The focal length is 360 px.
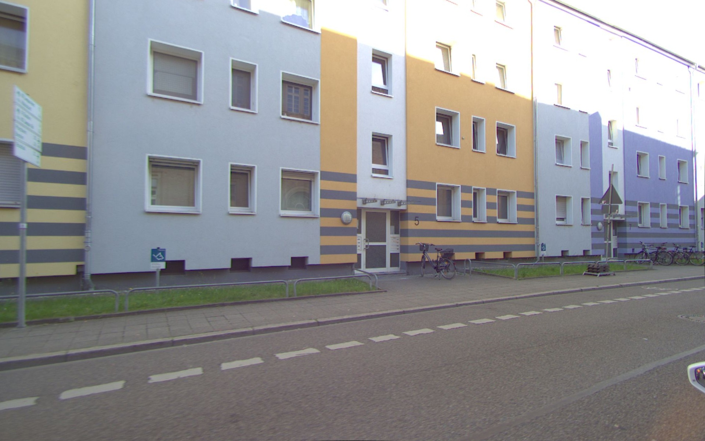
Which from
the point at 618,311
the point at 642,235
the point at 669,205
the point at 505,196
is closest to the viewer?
the point at 618,311

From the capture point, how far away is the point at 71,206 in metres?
8.09

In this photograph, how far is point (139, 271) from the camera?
349 inches

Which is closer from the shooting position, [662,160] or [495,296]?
[495,296]

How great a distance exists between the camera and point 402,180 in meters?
12.9

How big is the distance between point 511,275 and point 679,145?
2011cm

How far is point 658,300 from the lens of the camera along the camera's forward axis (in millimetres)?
8056

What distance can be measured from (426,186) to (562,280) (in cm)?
529

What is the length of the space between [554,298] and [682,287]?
5157mm

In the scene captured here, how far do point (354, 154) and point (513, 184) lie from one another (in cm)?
807

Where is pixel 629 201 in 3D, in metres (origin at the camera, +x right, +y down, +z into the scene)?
(15.34, -1.15, 20.17)

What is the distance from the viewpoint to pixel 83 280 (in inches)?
319

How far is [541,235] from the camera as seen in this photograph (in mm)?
16738

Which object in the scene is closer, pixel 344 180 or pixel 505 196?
pixel 344 180

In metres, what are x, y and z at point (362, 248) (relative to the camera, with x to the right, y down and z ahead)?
(0.26, 0.83, 12.37)

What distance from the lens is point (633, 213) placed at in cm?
2029

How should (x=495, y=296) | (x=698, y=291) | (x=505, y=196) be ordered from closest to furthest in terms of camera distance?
(x=495, y=296) → (x=698, y=291) → (x=505, y=196)

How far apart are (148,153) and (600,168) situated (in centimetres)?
2076

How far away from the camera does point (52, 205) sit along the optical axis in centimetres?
791

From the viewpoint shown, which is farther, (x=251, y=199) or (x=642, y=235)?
(x=642, y=235)

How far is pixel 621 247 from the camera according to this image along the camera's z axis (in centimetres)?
1980

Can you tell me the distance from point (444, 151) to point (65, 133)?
11.4 metres

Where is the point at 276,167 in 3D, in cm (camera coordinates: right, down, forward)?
(-227, -155, 1046)
